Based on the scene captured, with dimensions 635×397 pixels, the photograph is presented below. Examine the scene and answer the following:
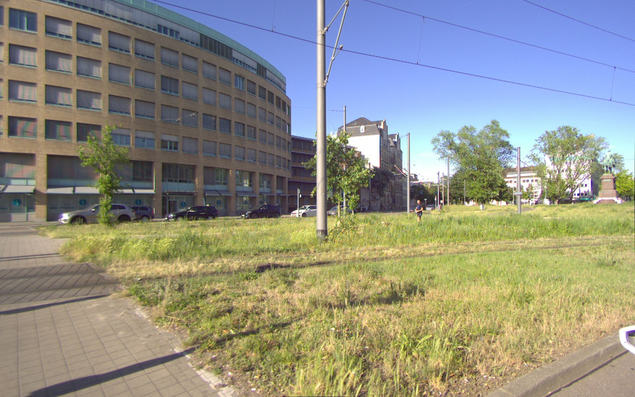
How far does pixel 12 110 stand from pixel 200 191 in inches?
795

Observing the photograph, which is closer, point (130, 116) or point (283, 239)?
point (283, 239)

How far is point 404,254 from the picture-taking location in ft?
26.6

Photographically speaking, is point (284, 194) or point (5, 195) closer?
point (5, 195)

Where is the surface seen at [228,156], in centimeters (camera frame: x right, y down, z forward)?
(-1356, -628, 4839)

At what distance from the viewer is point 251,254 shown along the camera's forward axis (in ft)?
28.8

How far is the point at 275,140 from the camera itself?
6003cm

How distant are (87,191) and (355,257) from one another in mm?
39235

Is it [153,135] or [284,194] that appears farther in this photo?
[284,194]

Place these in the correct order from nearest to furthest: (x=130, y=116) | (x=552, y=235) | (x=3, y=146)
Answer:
(x=552, y=235) < (x=3, y=146) < (x=130, y=116)

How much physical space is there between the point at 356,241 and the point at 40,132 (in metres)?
38.7

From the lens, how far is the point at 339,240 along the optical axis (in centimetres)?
1122

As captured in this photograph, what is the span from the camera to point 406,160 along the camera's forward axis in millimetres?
45444

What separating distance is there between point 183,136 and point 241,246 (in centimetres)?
3823

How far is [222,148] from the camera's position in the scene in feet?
156

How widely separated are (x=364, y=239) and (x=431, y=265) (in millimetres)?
4291

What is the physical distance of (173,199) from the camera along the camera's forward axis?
143 ft

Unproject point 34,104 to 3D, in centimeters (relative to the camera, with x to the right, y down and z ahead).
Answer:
(-2941, -958, 3354)

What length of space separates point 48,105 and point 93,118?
12.9ft

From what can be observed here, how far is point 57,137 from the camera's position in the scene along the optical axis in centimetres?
3449

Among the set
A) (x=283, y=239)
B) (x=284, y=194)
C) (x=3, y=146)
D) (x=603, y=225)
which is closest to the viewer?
(x=283, y=239)

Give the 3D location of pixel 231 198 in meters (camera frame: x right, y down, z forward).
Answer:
(-13.24, -0.39, 48.77)

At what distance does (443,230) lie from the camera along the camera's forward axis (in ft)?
45.1
